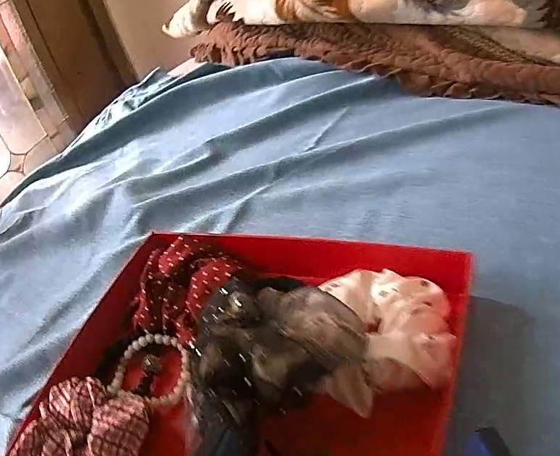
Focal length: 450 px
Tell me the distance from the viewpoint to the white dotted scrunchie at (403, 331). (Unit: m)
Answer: Roughly 0.196 m.
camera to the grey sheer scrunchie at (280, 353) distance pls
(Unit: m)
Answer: Roughly 0.173 m.
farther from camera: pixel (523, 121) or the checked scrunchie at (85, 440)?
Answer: Pixel (523, 121).
